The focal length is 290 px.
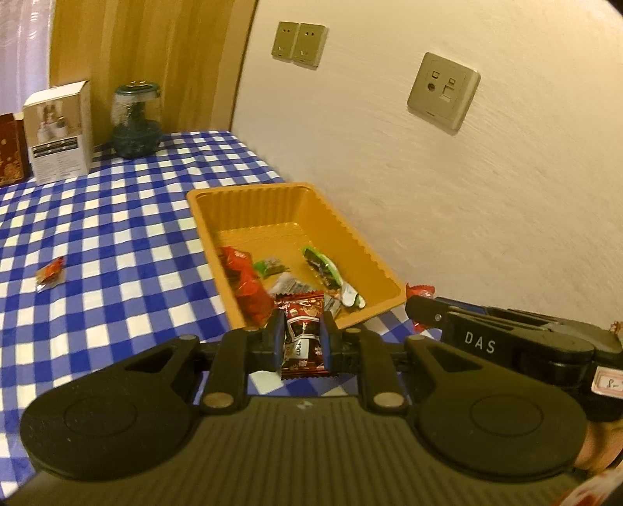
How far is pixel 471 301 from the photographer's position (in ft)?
1.100

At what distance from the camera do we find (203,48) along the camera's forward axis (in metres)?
0.562

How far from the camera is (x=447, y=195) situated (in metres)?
0.338

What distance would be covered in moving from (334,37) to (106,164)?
0.523 meters

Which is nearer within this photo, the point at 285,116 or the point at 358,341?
the point at 358,341

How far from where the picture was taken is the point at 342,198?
49.3 cm

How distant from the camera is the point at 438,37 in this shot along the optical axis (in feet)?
0.898

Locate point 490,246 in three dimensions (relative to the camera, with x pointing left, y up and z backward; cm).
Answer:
(-22.9, -0.1, -30.2)

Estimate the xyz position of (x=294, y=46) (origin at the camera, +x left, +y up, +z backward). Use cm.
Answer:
(1.6, 40.0, -48.1)

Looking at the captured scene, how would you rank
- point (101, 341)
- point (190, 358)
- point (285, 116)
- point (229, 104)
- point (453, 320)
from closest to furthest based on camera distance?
point (190, 358) → point (453, 320) → point (101, 341) → point (285, 116) → point (229, 104)

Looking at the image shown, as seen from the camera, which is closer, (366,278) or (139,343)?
(139,343)

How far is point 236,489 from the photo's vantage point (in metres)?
0.035

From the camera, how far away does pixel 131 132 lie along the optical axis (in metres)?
0.500

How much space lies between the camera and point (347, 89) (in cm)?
42.2

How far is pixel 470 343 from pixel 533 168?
0.248m

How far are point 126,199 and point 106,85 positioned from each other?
12.62 inches

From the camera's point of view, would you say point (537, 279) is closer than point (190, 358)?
No

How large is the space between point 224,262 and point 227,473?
0.332 meters

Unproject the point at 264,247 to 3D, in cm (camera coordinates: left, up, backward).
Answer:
(5.7, -0.2, -43.6)

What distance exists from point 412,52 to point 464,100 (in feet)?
0.345

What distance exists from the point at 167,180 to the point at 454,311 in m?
0.532

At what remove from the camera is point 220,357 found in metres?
0.080

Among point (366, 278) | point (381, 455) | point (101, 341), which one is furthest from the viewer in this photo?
point (366, 278)
